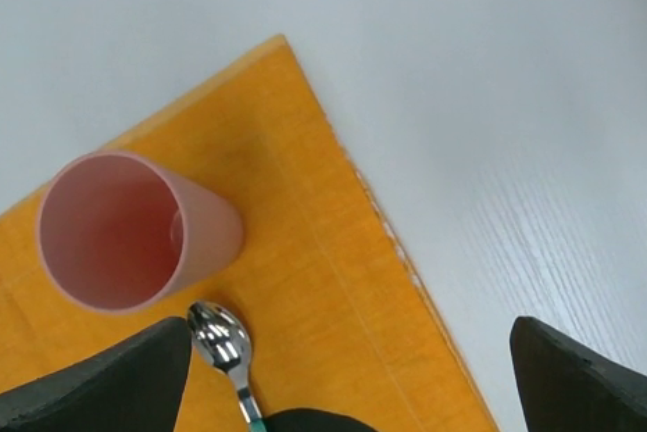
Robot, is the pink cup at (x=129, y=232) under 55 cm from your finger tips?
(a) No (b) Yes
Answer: (b) Yes
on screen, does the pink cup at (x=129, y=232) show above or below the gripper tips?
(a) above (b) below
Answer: (a) above
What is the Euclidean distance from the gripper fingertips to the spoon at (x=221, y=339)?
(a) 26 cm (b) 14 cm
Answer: (a) 26 cm
